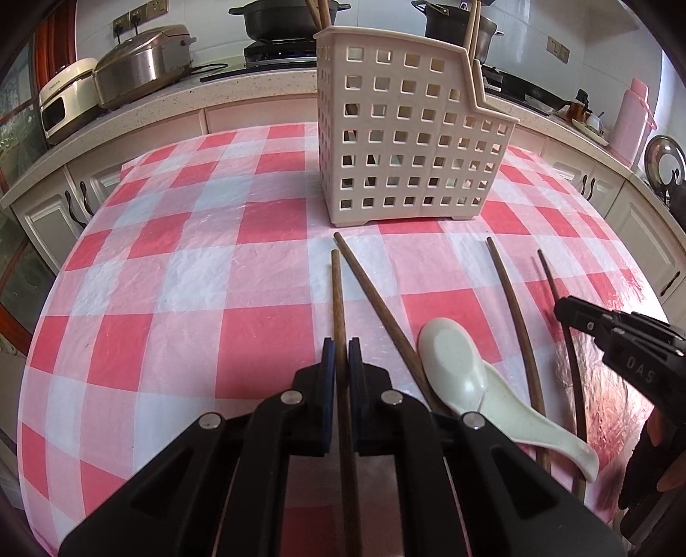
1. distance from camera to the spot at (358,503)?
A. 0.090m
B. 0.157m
A.
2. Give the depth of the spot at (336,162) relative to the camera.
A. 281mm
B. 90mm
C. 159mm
C.
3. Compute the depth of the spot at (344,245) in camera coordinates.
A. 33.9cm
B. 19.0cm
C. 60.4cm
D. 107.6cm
B.
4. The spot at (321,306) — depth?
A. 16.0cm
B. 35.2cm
A.
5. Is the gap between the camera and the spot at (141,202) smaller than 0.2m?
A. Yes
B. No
B.
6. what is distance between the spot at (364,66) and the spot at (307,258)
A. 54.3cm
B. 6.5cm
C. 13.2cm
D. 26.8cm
C.
